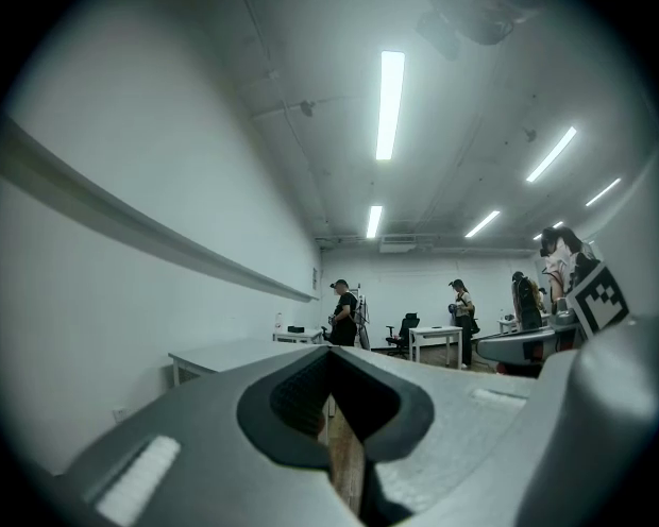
Query: Which has more distance from the camera: the spot at pixel x=396, y=186 or the spot at pixel x=470, y=258?
Result: The spot at pixel x=470, y=258 is the farther one.
Query: Find the distance between the spot at pixel x=356, y=189 and the camera.
Result: Close to 2.82m.
Query: camera to the spot at pixel x=386, y=186 distance pls
Result: It's roughly 2.70m from the lens.
Query: Looking at this photo, what's the depth of the spot at pixel x=286, y=238?
Result: Maybe 2.38m.
Query: whether the spot at pixel x=356, y=167 is farther from the viewer than the spot at pixel x=429, y=296
Result: No
